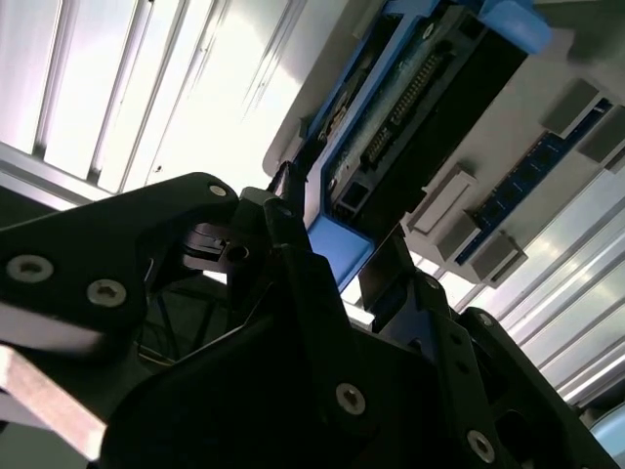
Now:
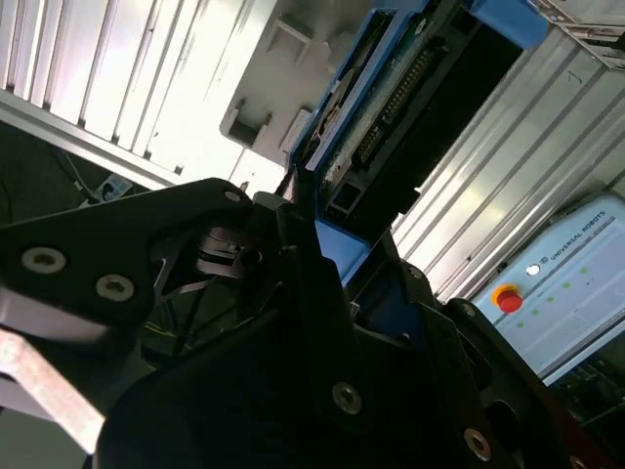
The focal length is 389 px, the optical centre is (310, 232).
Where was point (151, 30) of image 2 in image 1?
[151, 1]
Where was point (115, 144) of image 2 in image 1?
[94, 184]
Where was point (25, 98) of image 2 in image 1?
out of view
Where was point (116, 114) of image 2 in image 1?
[94, 139]
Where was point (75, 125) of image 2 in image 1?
[29, 155]
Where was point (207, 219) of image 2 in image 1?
on the gripper
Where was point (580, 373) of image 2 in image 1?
out of view
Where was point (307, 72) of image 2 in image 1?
hidden
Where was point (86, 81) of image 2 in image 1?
[43, 85]
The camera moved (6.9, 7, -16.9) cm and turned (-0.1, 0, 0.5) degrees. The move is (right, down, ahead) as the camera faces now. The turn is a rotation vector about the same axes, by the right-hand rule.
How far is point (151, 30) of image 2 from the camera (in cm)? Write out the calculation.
In image 1: (151, 1)
Lens distortion: small
With the camera's turn undone = (151, 1) rotated by (0.1, 0, -0.5) degrees = (149, 1)
Disparity in y = 1 - 30 = -29 px
Pixels from centre = 1 - 232 = -231 px
Depth = (focal length * move down - pixels from centre * move ahead) / disparity = (389 * 7 - (-231) * (-16.9)) / (-29) = (2723 - 3903.9) / (-29) = -1180.9 / (-29) = 40.7 cm
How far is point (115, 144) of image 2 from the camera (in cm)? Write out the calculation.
In image 1: (94, 184)
Lens distortion: small
With the camera's turn undone = (94, 184) rotated by (0.1, 0, -0.5) degrees = (94, 185)
Disparity in y = 185 - 144 = 41 px
Pixels from centre = 185 - 232 = -47 px
Depth = (focal length * move down - pixels from centre * move ahead) / disparity = (389 * 7 - (-47) * (-16.9)) / 41 = (2723 - 794.3) / 41 = 1928.7 / 41 = 47.0 cm
